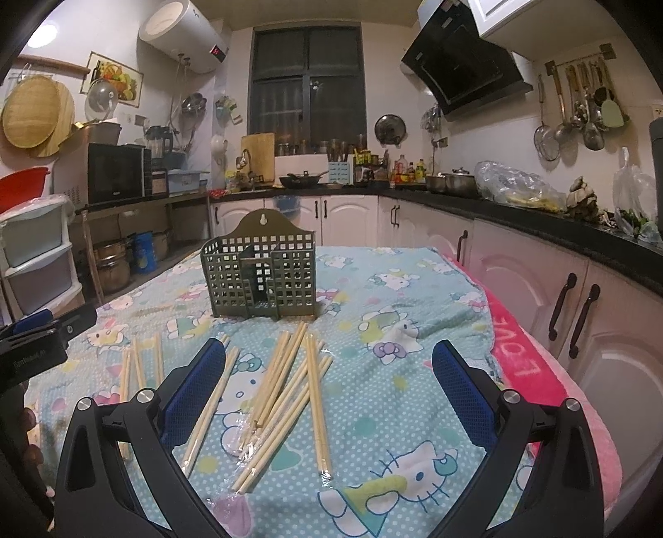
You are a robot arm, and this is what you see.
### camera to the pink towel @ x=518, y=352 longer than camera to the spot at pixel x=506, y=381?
yes

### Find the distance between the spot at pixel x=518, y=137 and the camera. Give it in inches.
About 33.9 in.

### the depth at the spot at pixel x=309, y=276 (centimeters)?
It's roughly 37.4 cm from the lens.

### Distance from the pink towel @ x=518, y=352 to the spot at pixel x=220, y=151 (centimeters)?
Close to 236.1 cm.

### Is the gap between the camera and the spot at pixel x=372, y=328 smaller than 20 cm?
no

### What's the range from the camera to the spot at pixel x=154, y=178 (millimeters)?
That's 1057 mm.

